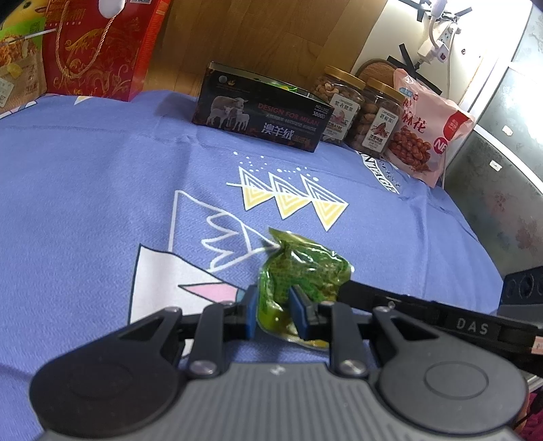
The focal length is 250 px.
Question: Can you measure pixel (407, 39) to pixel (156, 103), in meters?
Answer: Approximately 0.569m.

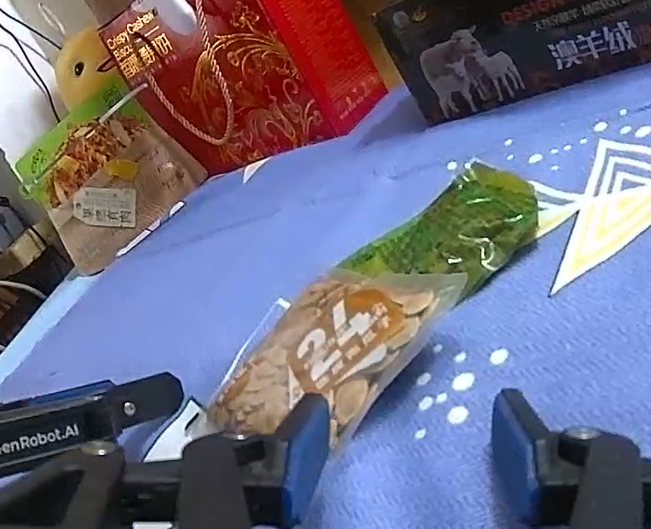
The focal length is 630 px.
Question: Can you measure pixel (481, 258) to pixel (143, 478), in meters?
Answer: Approximately 0.156m.

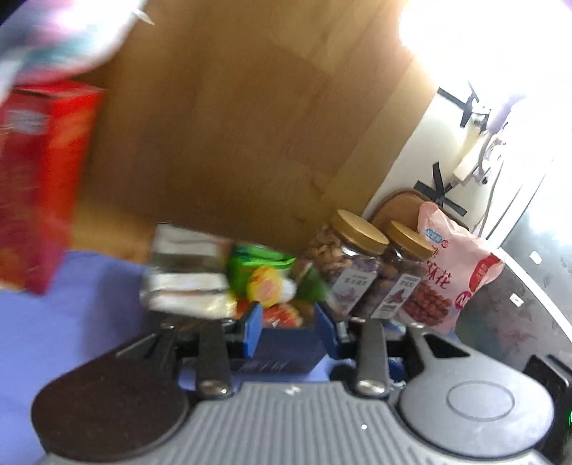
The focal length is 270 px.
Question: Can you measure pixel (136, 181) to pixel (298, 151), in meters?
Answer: Approximately 0.205m.

